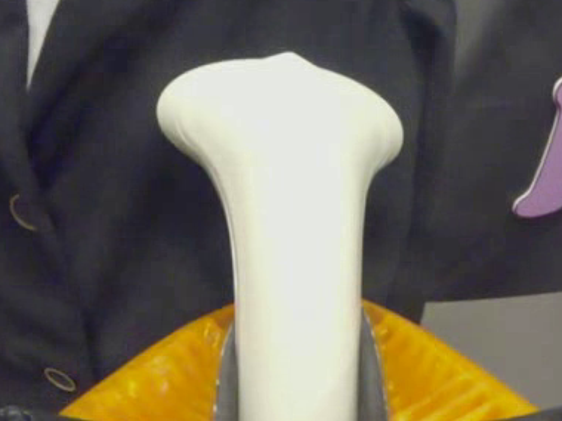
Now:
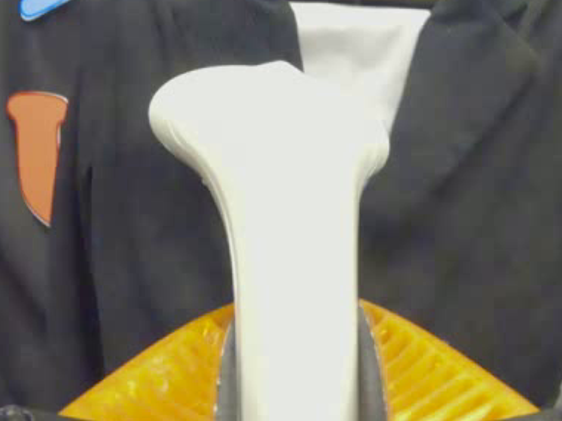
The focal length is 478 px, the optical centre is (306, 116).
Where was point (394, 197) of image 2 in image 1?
[81, 29]
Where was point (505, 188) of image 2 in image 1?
[230, 18]
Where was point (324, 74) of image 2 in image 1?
out of view
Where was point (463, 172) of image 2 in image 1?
out of view
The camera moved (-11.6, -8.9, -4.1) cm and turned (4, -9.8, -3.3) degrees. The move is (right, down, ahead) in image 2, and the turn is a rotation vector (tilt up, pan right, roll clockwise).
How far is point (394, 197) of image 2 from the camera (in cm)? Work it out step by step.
Match in image 1: (81, 29)
Lens distortion: too large to triangulate
Depth by eye: about 26.1 cm
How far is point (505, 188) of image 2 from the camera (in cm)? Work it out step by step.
Match in image 1: (230, 18)
Lens distortion: too large to triangulate
Depth by eye: about 27.0 cm
